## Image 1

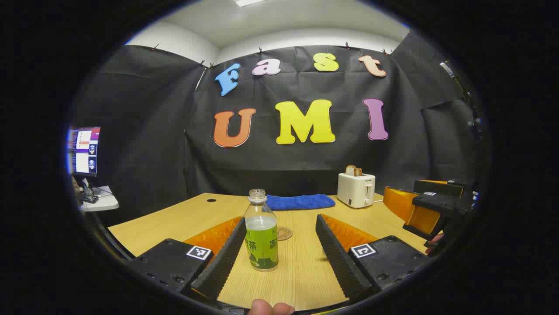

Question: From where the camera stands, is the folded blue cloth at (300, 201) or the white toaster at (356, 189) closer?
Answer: The white toaster

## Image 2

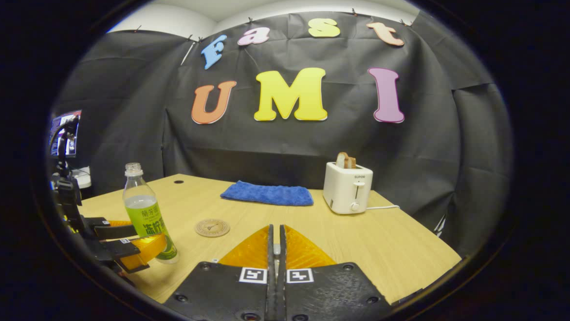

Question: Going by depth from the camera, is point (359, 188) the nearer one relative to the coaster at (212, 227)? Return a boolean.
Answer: False

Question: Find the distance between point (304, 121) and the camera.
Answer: Approximately 69.5 cm

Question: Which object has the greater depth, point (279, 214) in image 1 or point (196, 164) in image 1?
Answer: Point (196, 164) in image 1

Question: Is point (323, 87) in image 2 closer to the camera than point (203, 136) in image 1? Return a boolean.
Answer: True

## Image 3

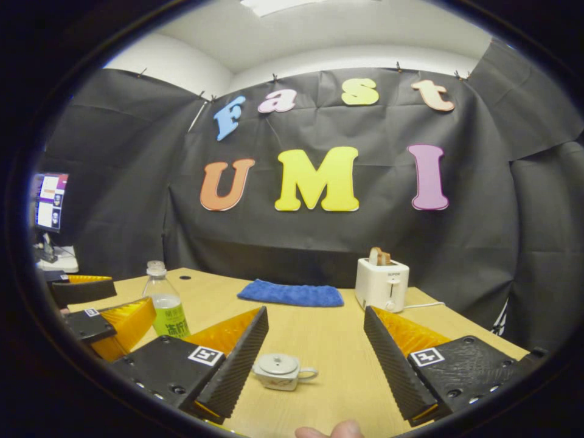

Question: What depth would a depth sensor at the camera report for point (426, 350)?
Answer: Approximately 5.3 cm

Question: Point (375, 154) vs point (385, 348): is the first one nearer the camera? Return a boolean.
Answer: False

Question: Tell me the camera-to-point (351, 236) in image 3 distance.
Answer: Approximately 72.9 cm

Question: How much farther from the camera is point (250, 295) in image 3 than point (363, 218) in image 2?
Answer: 18.5 cm

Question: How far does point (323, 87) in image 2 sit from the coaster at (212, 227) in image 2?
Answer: Approximately 76.4 cm

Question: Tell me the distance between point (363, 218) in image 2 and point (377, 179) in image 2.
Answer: Approximately 32.0 cm

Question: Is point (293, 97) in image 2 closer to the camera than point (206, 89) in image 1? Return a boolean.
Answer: True

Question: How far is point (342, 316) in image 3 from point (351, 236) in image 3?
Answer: Approximately 36.1 cm

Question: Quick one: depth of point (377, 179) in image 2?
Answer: Approximately 64.9 cm

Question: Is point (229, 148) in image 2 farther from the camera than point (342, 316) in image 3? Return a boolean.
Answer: True

